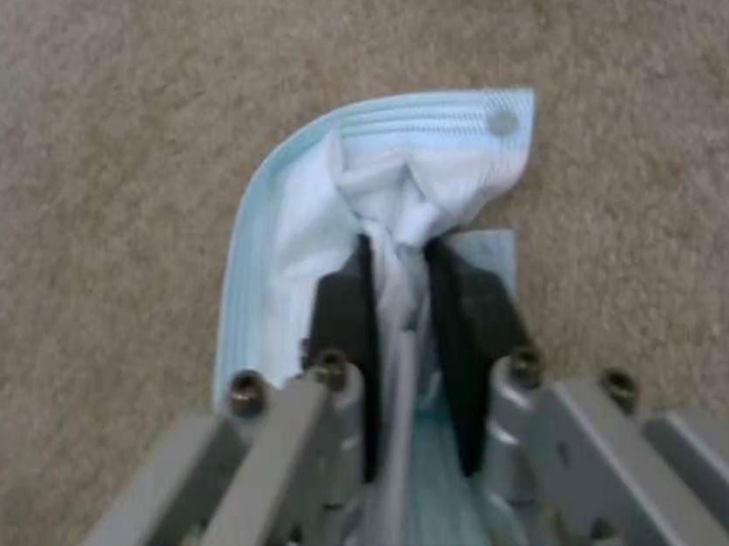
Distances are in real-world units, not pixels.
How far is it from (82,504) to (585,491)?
133mm

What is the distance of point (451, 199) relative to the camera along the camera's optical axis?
0.118 m

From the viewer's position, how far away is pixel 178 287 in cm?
13.7

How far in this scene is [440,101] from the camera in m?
0.124

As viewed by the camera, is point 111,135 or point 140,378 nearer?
point 140,378

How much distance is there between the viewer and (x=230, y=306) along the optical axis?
12.8 centimetres

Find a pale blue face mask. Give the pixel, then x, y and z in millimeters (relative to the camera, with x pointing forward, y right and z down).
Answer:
(363, 169), at (123, 0, -22)

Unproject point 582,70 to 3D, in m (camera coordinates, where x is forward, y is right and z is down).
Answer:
(0.130, 0.067, -0.047)

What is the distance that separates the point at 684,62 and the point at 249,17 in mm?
147

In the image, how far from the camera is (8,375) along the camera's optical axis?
0.463ft

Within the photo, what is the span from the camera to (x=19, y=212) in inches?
6.34

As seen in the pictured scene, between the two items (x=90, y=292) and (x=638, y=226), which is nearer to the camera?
(x=638, y=226)

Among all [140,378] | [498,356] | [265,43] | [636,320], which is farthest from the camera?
[265,43]

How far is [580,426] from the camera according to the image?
0.216 ft

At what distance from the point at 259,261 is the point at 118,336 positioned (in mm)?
52

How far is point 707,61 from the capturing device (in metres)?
0.123

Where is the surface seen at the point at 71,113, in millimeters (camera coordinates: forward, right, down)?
(170, -117, -48)

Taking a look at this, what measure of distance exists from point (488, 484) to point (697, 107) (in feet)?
0.332
